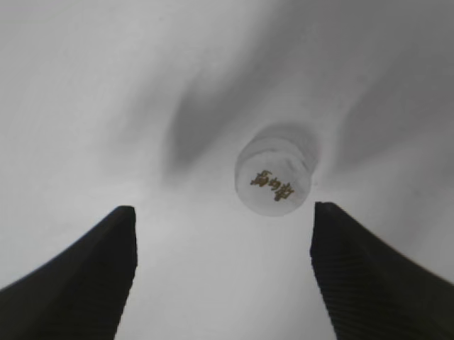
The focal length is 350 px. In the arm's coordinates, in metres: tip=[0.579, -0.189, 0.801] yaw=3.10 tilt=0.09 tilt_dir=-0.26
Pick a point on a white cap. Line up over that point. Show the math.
White cap: at (274, 178)
Where the gripper would land: (229, 197)
Offset right in the picture ≈ 0.016 m
Offset up in the picture ≈ 0.018 m
Picture right, in the arm's axes = (cos(yaw), sin(yaw)) = (cos(3.10), sin(3.10)) = (-0.999, 0.042)
Picture up, in the arm's axes = (-sin(yaw), cos(yaw)) = (-0.042, -0.999)
Move = offset right × picture right + offset up × picture up = 0.016 × (-0.999, 0.042) + 0.018 × (-0.042, -0.999) = (-0.017, -0.017) m
Target = tip + move = (0.579, -0.189) + (-0.017, -0.017) = (0.562, -0.206) m
Length of the move = √((-0.017)² + (-0.017)²) = 0.024 m
Lined up already (within 0.02 m)? 0.024 ≥ 0.02, so no
